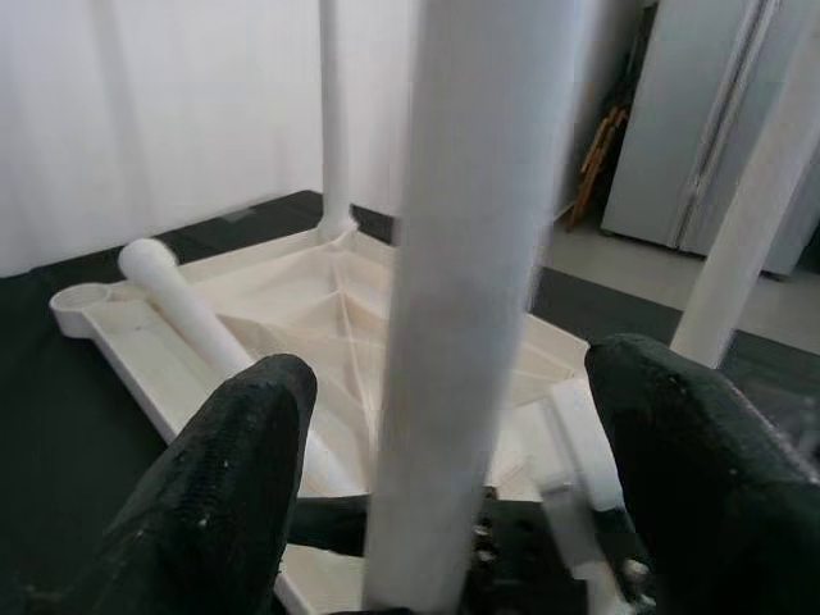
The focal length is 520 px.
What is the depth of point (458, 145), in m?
0.087
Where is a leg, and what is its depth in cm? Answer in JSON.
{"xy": [474, 255], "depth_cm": 9.1}
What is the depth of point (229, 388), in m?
0.080
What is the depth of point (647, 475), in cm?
7.7
